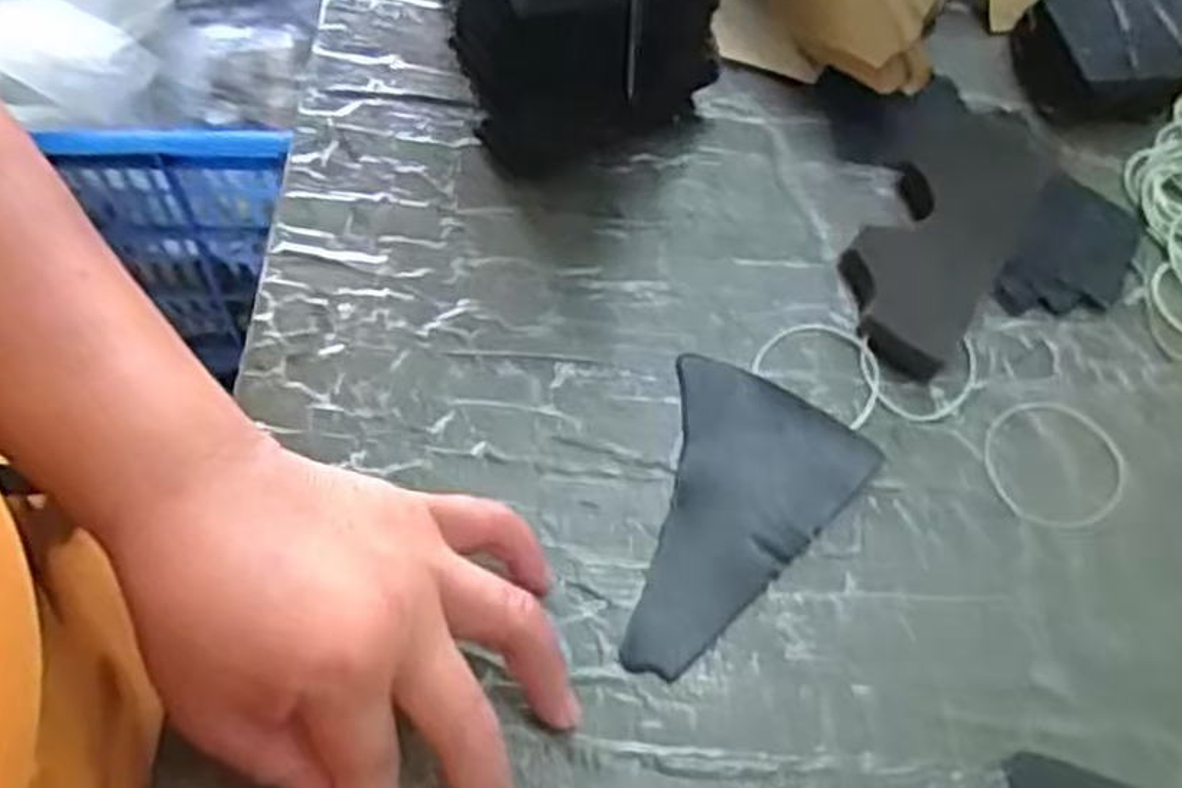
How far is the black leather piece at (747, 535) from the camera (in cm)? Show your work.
Edges: (731, 364), (667, 682)
Real span ≈ 12.2 cm
Span in pixels = √((731 - 667)² + (682 - 364)²) = 324 px
Focal length ≈ 1080 px
Distance = focal length · real span / span in pixels = 1080 · 12.2 / 324 = 40.7 cm
